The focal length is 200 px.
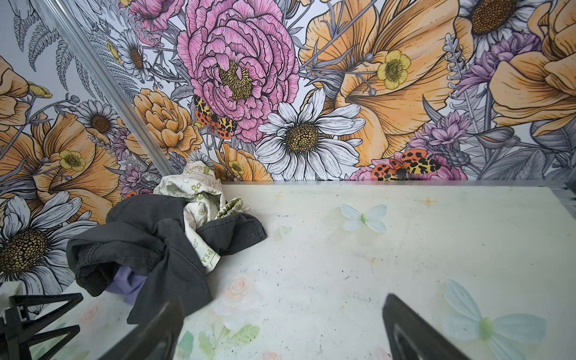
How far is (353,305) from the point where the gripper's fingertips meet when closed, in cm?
30.3

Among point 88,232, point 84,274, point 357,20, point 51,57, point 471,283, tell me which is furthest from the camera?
point 51,57

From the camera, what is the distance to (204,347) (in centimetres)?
35.4

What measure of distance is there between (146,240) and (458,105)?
71.1 cm

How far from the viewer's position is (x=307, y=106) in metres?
0.52

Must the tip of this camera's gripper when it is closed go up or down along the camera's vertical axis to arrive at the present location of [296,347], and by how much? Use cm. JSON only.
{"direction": "down", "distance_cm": 18.1}

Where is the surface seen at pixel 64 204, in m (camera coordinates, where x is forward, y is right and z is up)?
(0.608, -0.659, -0.038)

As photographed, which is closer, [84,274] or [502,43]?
[502,43]

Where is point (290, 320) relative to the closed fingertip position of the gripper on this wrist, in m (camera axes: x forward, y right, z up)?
(0.253, 0.016, -0.160)

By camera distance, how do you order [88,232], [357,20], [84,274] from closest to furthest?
[357,20], [84,274], [88,232]

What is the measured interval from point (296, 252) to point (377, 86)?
0.38 metres

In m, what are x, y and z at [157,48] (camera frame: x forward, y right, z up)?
(0.567, -0.351, 0.375)

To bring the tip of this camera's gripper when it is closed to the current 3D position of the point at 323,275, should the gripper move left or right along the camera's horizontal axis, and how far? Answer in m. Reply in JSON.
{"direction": "right", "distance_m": 0.082}

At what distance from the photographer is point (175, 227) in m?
0.44

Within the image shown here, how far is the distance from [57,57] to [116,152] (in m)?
0.28

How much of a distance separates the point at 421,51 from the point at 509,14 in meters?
0.11

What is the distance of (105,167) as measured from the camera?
0.70m

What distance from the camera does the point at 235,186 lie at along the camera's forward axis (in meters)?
0.72

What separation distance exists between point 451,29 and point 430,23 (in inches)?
1.41

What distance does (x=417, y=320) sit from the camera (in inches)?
2.89

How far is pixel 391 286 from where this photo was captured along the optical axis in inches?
13.53

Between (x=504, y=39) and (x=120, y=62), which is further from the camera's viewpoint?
(x=120, y=62)

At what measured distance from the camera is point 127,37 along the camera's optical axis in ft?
1.91

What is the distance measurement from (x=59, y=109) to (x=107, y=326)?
1.951ft

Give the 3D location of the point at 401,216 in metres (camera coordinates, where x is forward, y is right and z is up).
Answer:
(0.441, 0.261, -0.054)

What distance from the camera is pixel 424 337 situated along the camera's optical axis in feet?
0.22

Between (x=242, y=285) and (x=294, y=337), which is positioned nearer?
(x=294, y=337)
